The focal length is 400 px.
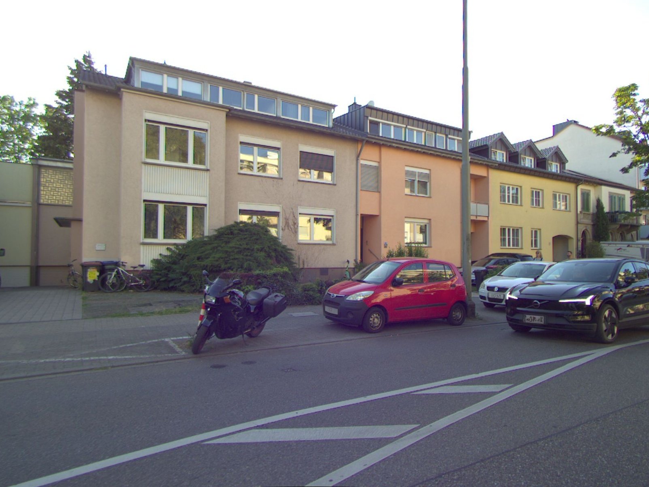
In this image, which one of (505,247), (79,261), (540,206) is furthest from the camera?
(540,206)

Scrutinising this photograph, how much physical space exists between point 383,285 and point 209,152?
37.8 ft

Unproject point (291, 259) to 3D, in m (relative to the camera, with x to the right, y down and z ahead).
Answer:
(-1.39, 0.63, 16.70)

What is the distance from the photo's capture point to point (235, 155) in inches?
738

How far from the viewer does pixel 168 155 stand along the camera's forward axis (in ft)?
61.4

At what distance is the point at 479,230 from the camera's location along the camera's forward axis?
1126 inches

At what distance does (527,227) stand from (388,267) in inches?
979

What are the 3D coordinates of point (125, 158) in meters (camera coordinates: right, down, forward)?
(-7.74, -3.18, 15.33)

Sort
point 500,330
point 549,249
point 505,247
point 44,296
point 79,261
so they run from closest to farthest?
point 500,330
point 44,296
point 79,261
point 505,247
point 549,249

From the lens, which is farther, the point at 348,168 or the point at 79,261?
the point at 348,168

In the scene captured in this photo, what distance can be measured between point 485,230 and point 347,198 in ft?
38.7

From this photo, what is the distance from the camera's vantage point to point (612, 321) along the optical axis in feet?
24.9

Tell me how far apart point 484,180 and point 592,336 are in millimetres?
22324

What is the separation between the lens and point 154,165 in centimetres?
1595

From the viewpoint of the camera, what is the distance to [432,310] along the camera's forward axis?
30.1 ft

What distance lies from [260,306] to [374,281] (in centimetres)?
254

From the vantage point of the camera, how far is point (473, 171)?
2776 centimetres

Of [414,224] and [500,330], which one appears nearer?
[500,330]

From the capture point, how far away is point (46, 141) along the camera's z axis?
41.6 m

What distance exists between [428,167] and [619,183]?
77.3ft

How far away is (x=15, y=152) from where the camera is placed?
141ft

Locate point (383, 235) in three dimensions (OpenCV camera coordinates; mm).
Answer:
(3409, -421, 23284)

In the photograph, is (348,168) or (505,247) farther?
(505,247)
